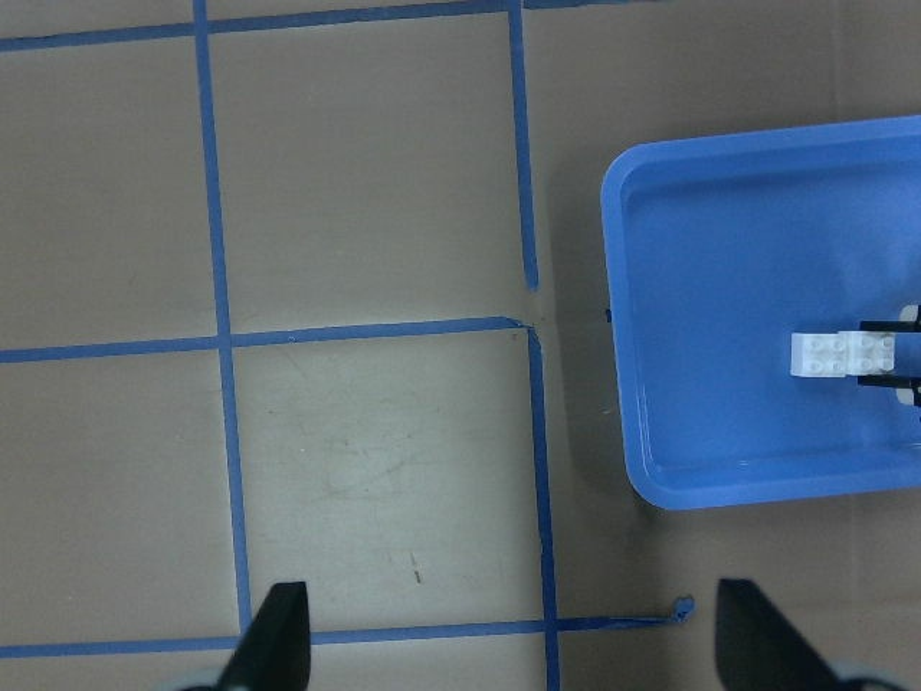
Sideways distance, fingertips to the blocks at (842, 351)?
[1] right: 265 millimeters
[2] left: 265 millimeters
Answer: [1]
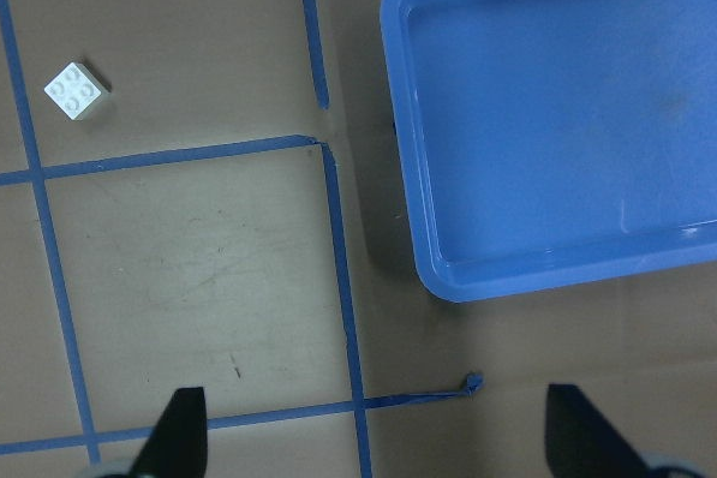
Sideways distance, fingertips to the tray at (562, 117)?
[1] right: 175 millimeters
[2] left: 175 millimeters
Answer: [1]
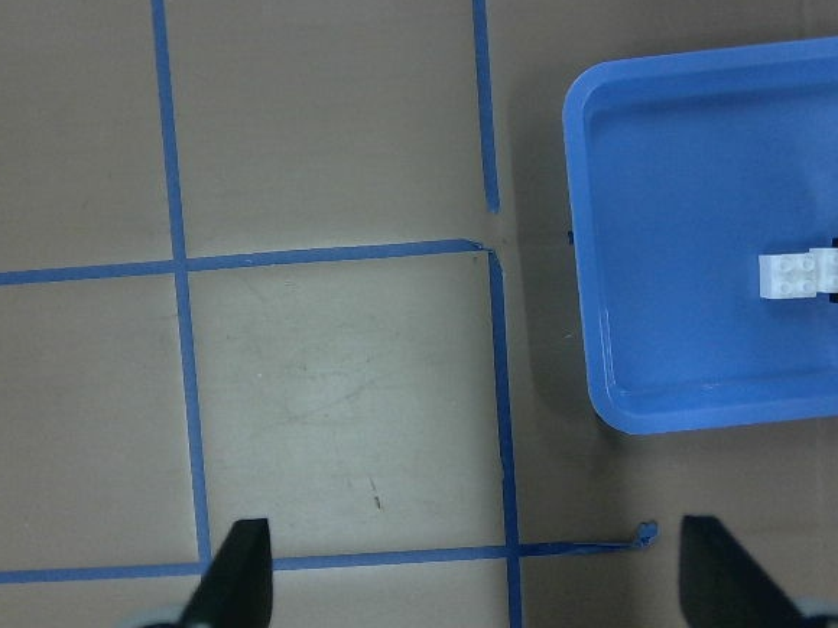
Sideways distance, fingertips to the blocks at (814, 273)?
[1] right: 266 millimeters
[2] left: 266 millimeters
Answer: [1]
